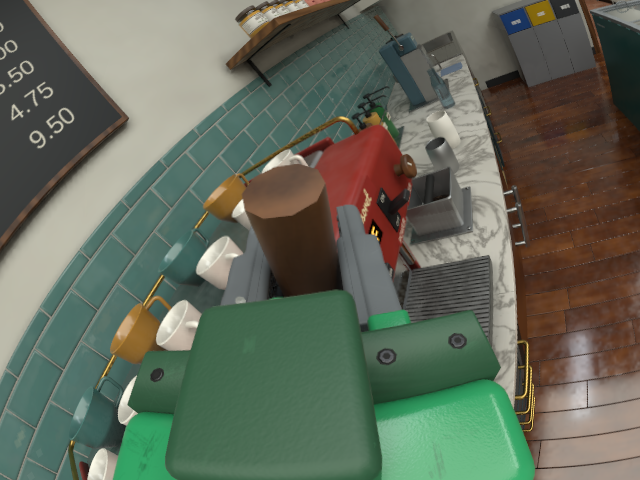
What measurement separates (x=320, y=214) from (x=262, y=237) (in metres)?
0.021

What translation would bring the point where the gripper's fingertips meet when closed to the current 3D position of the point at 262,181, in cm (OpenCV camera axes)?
(-1.3, -1.7, -5.8)

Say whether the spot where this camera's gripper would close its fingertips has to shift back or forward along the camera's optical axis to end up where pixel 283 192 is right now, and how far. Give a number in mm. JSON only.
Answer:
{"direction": "back", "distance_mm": 64}

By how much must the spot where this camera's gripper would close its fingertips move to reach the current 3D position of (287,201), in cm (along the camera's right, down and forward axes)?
(-0.4, -0.9, -6.7)

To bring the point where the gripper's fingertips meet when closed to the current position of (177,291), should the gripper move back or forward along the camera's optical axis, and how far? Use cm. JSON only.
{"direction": "forward", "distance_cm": 38.5}

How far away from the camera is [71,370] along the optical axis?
0.417 meters

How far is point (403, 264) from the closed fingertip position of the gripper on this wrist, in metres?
0.614

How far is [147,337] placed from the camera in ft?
1.194

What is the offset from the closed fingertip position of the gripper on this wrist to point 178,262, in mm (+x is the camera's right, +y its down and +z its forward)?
(-214, 38, 275)

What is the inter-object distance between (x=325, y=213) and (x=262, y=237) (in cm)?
2.2

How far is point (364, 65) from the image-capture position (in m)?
1.809

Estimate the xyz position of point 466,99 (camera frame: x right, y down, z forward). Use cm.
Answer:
(74.0, -71.0, 128.6)

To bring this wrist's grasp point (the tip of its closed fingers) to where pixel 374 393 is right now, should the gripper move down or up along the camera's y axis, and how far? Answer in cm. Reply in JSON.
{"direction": "down", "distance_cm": 3.6}

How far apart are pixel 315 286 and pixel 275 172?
45 mm

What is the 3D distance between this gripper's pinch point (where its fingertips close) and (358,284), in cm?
6.3

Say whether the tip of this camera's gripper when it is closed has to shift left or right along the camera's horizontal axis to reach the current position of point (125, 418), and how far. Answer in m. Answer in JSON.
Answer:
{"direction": "left", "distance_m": 0.202}

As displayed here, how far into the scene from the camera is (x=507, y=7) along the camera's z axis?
6.948ft

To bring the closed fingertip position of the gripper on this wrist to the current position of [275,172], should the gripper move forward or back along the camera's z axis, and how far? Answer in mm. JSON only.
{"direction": "back", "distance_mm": 56}

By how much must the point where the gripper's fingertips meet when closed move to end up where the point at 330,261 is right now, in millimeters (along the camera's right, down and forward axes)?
(10, 11, -47)

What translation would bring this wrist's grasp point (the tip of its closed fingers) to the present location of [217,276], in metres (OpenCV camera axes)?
(-0.116, 0.046, 0.186)
